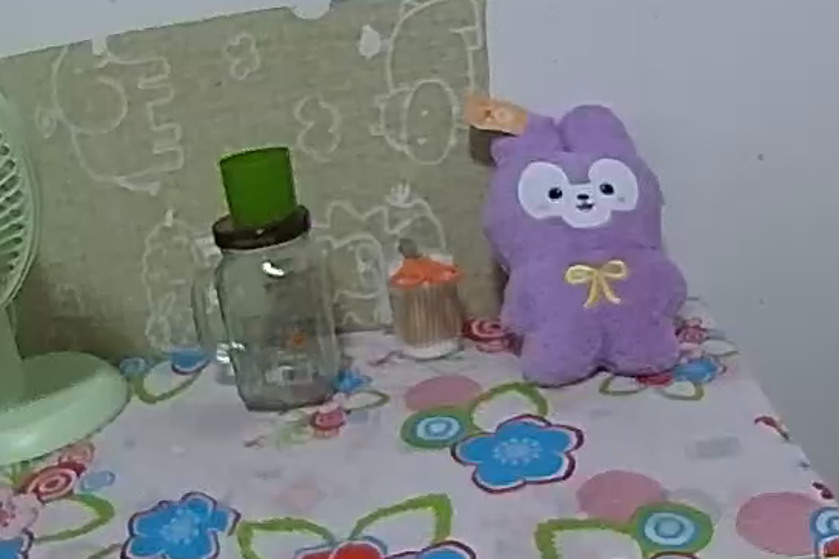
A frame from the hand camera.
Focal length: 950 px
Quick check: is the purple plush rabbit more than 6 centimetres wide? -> yes
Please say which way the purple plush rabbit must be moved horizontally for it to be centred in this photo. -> left
